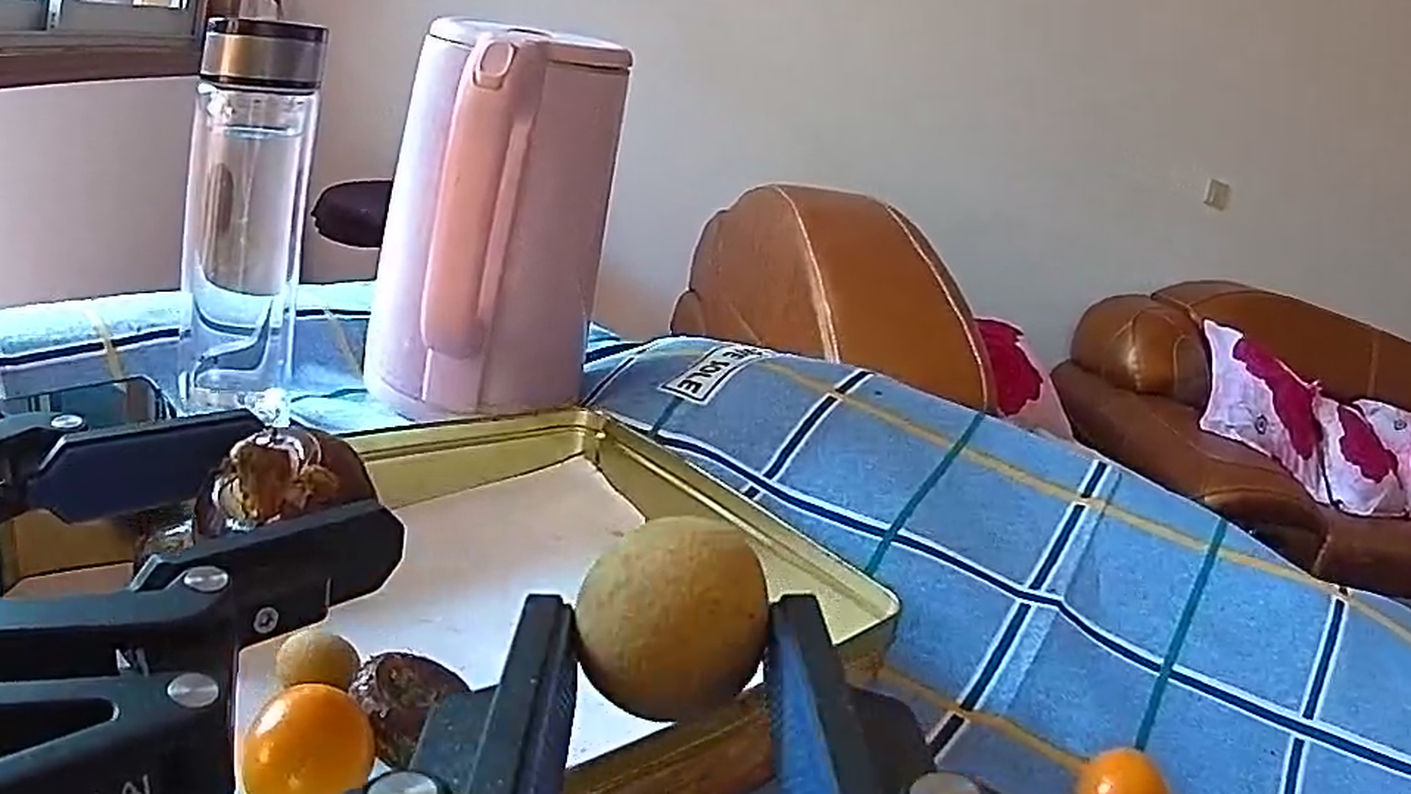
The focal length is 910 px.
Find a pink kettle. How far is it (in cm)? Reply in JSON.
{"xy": [500, 195], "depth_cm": 42.5}
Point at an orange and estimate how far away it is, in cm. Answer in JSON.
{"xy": [1121, 793], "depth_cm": 26.2}
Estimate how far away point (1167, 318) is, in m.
2.345
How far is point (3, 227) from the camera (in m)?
1.299
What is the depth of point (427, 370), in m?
0.500
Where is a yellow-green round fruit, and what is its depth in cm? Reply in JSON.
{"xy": [670, 607], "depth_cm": 11.0}
